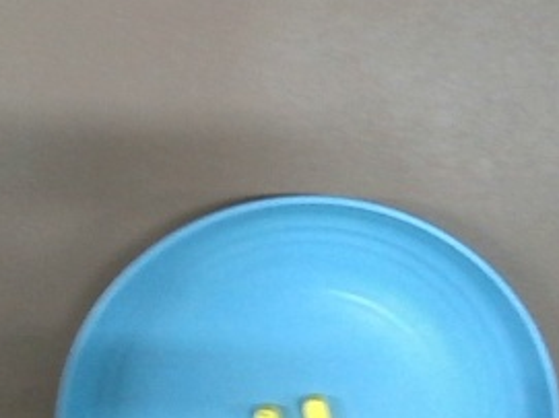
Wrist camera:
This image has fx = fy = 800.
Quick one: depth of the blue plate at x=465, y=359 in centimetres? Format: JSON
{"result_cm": 31.8}
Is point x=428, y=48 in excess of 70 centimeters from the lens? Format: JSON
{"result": false}
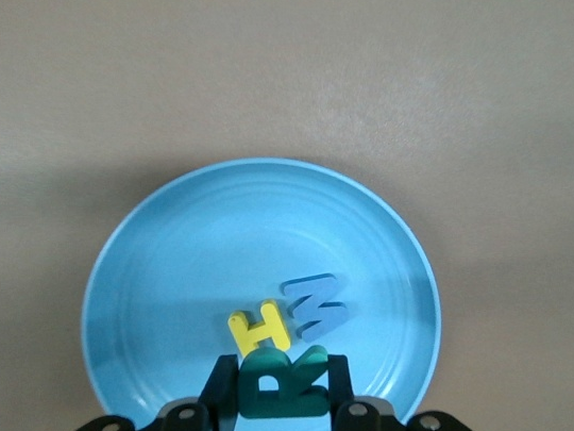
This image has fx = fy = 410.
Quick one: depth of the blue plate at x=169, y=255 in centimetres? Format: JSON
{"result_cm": 23.7}
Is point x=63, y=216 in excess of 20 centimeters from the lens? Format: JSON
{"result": true}
